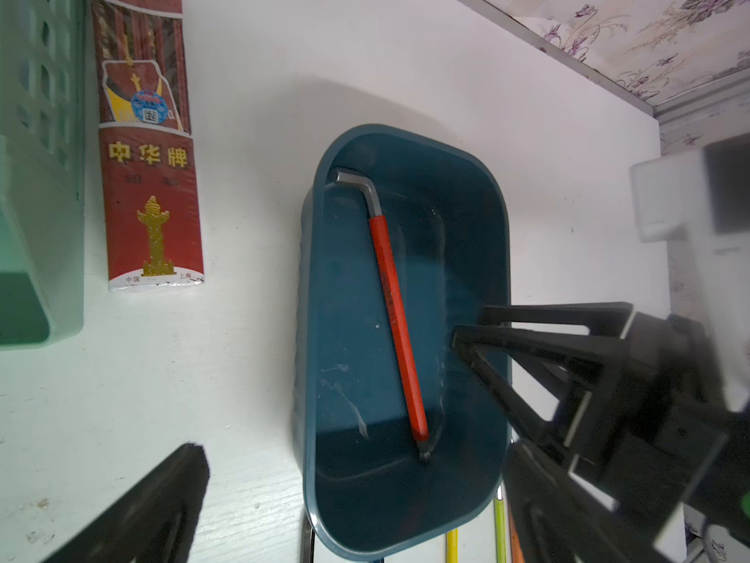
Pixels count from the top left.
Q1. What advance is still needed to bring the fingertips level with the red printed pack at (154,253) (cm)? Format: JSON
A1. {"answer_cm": 10.7}

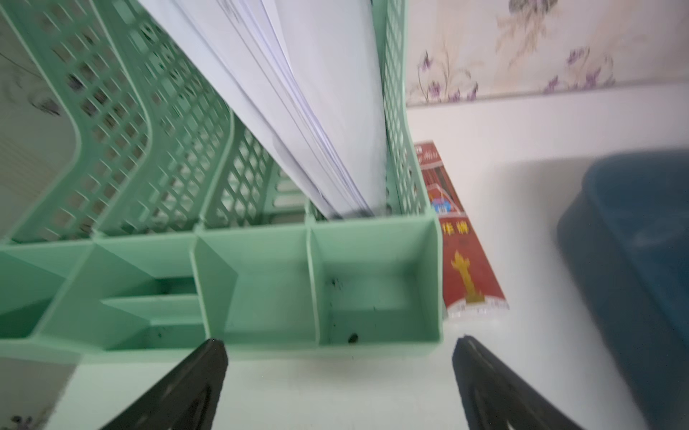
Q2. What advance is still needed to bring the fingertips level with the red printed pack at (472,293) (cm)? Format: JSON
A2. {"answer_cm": 8.4}

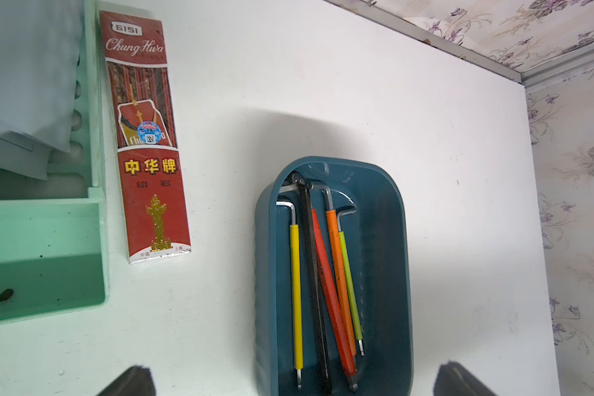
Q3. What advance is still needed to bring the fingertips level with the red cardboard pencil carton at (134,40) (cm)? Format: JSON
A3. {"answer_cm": 22.4}

